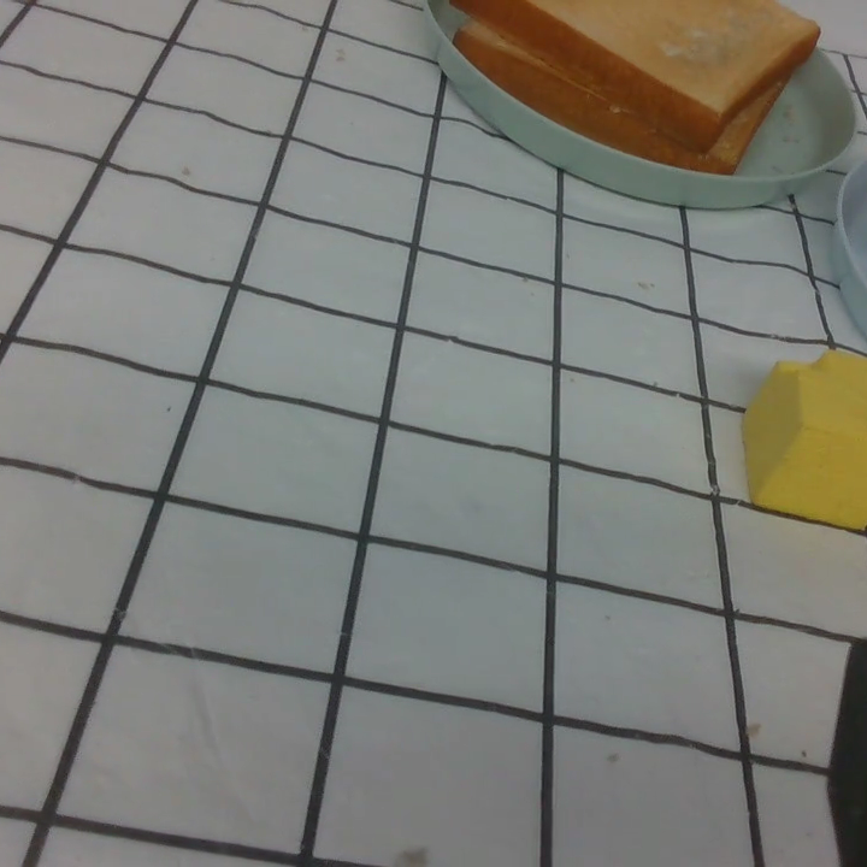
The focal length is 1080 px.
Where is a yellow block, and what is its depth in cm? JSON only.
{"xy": [831, 436], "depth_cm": 29.6}
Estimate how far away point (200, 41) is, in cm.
41.8
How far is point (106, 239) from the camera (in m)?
0.321
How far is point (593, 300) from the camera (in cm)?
37.2
